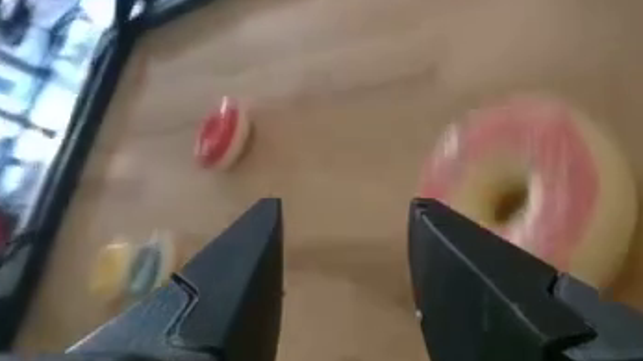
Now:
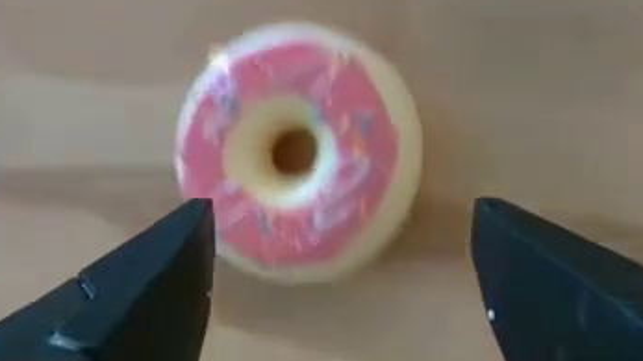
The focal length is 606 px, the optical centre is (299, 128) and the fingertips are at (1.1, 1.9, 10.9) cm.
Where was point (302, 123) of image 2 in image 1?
[518, 177]
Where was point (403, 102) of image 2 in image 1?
[610, 153]
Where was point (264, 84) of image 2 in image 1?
[484, 144]
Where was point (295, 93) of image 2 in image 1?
[511, 151]
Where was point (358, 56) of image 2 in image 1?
[568, 116]
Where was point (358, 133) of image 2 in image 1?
[560, 177]
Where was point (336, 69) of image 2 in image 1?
[545, 125]
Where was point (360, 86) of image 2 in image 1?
[565, 137]
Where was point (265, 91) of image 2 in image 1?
[485, 149]
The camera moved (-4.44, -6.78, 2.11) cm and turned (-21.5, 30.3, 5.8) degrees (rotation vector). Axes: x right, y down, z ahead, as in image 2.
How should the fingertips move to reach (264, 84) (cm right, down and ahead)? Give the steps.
Match in image 1: (484, 144)
Lens distortion: small
Corrected for the turn = (484, 144) rotated by (21.5, -30.3, -5.8) degrees = (141, -99)
Shift in y = -99 - 84 = -183 px
Pixels from centre = -99 - 128 = -227 px
Depth = (focal length · move down - pixels from centre · move ahead) / shift = (606 · (-6.78) - (-227) · 2.11) / (-183) = (-4108.68 - (-478.97)) / (-183) = -3629.71 / (-183) = 19.8 cm
Right of the camera = (x - centre x) · depth / focal length = (264 - 299) · 19.8 / 606 = -1.1 cm
Down from the camera = (y - centre y) · depth / focal length = (84 - 128) · 19.8 / 606 = -1.4 cm
From the fingertips = (right, down, depth) - fingertips = (-1.1, -1.4, 19.8) - (1.1, 1.9, 10.9) = (-2.2, -3.3, 8.9) cm
Is that point where the fingertips would close? no
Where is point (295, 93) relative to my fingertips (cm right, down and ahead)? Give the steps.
Match in image 1: (511, 151)
Lens distortion: small
Corrected for the turn = (511, 151) rotated by (21.5, -30.3, -5.8) degrees = (169, -92)
Shift in y = -92 - 93 = -185 px
Pixels from centre = -92 - 128 = -220 px
Depth = (focal length · move down - pixels from centre · move ahead) / shift = (606 · (-6.78) - (-220) · 2.11) / (-185) = (-4108.68 - (-464.2)) / (-185) = -3644.48 / (-185) = 19.7 cm
Right of the camera = (x - centre x) · depth / focal length = (295 - 299) · 19.7 / 606 = -0.1 cm
Down from the camera = (y - centre y) · depth / focal length = (93 - 128) · 19.7 / 606 = -1.1 cm
From the fingertips = (right, down, depth) - fingertips = (-0.1, -1.1, 19.7) - (1.1, 1.9, 10.9) = (-1.2, -3.0, 8.8) cm
Is that point where the fingertips would close? no
